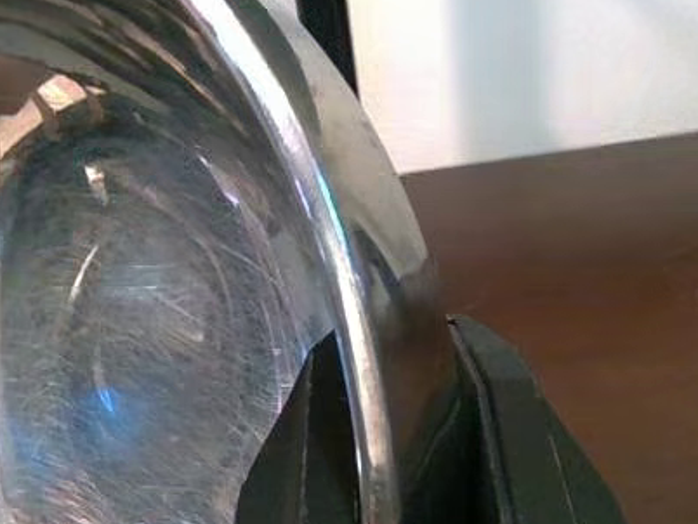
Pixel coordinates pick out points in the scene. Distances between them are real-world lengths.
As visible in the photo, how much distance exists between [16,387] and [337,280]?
110 millimetres

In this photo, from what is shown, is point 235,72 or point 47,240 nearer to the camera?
point 235,72

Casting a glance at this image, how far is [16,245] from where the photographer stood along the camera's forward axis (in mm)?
144

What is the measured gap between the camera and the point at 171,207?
0.13 m

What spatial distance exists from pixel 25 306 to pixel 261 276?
60 millimetres

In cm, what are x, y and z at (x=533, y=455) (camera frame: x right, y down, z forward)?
(1.9, 2.0, 7.5)

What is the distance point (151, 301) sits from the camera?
13.2 centimetres

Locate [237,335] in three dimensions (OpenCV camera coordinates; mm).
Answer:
(-20, 13, 124)

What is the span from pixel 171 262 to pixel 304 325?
31 mm

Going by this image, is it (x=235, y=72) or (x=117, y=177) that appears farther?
(x=117, y=177)

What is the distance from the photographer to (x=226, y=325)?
4.90 inches

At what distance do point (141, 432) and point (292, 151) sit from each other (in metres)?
0.09

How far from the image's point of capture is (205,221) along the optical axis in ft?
0.40

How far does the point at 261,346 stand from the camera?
12.1 centimetres

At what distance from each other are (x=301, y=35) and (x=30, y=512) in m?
0.12

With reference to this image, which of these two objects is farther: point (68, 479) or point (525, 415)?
point (68, 479)

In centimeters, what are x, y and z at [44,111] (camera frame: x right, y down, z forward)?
(-5.9, -2.9, 13.3)

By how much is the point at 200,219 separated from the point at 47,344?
0.158 ft

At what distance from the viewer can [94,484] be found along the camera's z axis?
14.1 centimetres

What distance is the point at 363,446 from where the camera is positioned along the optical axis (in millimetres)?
68

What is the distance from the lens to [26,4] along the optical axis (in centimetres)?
11.8
